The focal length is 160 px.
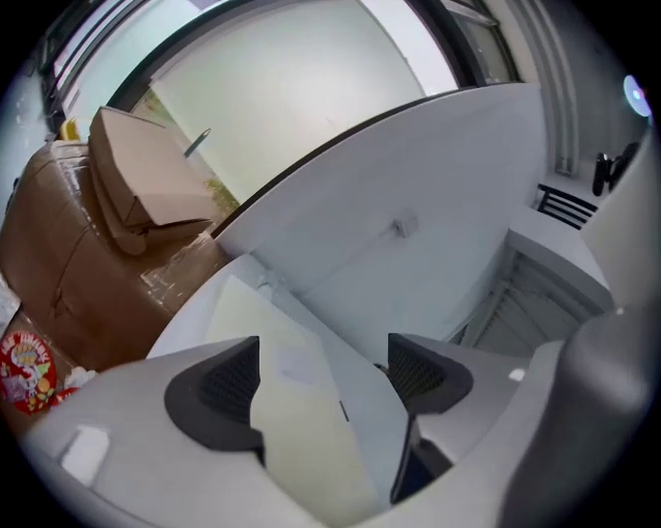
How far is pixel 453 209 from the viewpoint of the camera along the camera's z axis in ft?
2.030

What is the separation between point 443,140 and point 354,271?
640 millimetres

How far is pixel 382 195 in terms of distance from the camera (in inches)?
19.27

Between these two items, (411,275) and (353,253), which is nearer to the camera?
(353,253)

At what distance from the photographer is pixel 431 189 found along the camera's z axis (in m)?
0.530

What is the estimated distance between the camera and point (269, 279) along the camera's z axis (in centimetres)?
39.9

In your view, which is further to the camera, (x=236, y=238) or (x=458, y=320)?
(x=458, y=320)

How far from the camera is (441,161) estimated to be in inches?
18.81

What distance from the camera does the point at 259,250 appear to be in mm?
455

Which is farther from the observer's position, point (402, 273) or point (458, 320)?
point (458, 320)

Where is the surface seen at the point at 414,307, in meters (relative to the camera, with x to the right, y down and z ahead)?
(0.534, 0.278, 0.912)

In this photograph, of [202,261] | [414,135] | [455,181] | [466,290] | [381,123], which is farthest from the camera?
[466,290]

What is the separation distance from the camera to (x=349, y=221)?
0.503 m

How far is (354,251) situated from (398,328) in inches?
29.11

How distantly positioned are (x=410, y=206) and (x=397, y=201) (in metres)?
0.070

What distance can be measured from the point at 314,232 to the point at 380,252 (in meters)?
0.282

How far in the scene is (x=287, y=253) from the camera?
492 mm

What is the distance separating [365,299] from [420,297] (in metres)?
0.422

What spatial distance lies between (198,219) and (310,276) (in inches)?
15.56

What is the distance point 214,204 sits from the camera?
283mm

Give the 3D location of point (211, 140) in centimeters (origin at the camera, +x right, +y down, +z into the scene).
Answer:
(-52.7, -54.7, 47.7)

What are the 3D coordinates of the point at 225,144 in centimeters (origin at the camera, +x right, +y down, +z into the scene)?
(-46.2, -52.8, 50.9)

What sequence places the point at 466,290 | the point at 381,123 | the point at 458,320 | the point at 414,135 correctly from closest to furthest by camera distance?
the point at 381,123, the point at 414,135, the point at 466,290, the point at 458,320
